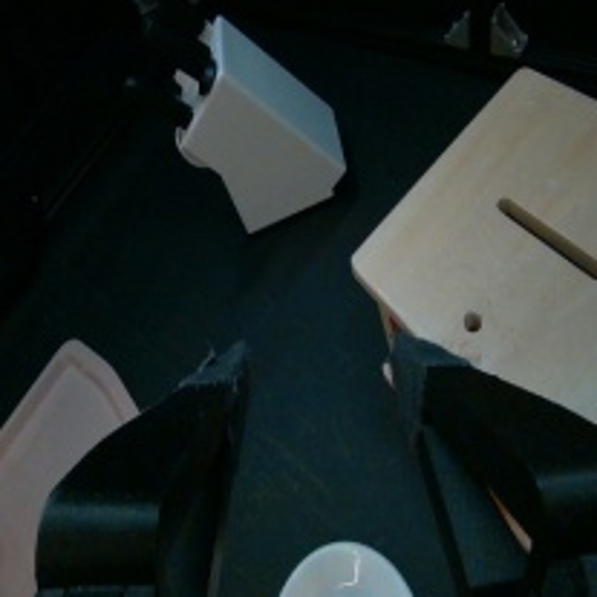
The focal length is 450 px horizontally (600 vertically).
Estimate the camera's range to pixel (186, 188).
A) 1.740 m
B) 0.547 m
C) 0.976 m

B

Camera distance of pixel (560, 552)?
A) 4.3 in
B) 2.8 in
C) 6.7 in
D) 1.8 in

B

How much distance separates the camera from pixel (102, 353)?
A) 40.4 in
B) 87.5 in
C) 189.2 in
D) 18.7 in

D

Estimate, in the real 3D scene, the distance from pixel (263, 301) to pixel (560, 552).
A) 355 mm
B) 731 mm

A

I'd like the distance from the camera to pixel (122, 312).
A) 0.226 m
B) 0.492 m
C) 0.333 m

B

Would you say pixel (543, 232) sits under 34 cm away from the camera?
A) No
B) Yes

B

